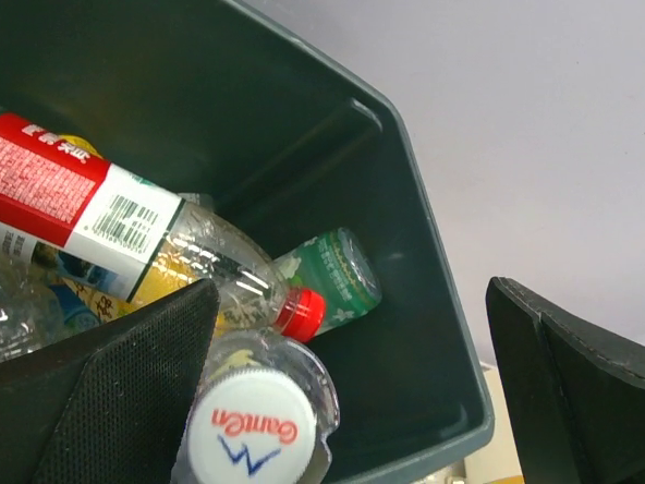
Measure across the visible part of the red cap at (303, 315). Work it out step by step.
True span ≈ 2.4 cm
Edge pixels: (284, 306), (320, 323)
Span in pixels = √((320 - 284)² + (323 - 306)²) = 40 px
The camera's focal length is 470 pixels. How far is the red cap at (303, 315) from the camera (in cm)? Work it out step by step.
Depth = focal length · true span / span in pixels = 470 · 2.4 / 40 = 28.2 cm
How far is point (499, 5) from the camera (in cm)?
38.9
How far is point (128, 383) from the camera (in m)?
0.096
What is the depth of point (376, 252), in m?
0.367
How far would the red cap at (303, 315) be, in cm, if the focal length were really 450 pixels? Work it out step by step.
Depth = focal length · true span / span in pixels = 450 · 2.4 / 40 = 27.0 cm
